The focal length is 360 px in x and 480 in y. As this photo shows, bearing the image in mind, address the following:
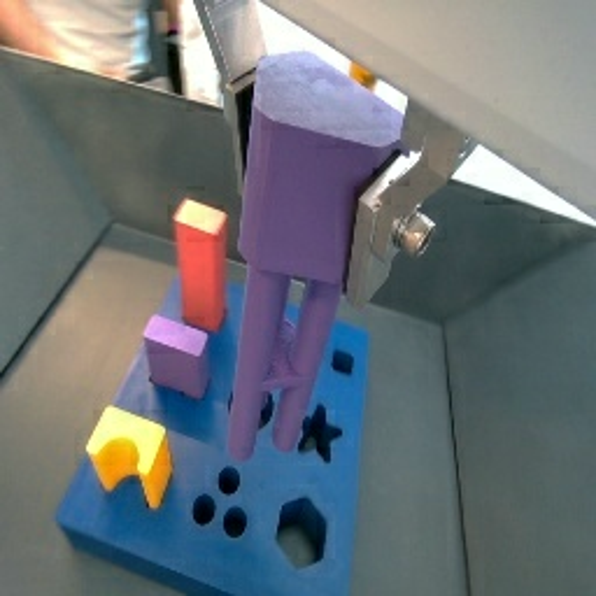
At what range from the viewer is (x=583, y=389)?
0.345 metres

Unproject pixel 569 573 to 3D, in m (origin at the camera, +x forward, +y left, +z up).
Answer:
(0.287, -0.221, -0.165)

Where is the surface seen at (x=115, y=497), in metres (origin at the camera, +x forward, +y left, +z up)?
(0.289, 0.141, -0.120)

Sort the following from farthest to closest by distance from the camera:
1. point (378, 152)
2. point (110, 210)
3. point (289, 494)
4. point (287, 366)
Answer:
point (110, 210)
point (289, 494)
point (287, 366)
point (378, 152)

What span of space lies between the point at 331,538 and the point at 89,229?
17.02 inches

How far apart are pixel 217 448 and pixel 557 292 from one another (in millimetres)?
396

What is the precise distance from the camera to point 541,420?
1.172 feet

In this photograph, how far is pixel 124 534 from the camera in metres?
0.276

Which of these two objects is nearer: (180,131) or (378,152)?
(378,152)

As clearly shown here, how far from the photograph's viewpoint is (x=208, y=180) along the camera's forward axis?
485 mm

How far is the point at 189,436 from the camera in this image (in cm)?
32.4

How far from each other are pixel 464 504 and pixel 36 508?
1.341 ft

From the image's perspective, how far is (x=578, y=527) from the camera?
29.7 centimetres

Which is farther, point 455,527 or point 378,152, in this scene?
point 455,527

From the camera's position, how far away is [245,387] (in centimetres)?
17.2

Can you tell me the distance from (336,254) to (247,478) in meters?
0.225

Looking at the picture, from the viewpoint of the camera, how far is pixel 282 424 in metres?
0.198

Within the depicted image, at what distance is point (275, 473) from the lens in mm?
317

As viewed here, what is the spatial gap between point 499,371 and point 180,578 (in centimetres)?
36.6

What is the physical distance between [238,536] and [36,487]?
0.190 m

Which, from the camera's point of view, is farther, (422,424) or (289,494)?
(422,424)

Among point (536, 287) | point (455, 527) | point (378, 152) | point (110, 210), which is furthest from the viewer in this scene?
point (110, 210)

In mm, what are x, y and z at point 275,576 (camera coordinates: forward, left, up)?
(274, 12, -159)
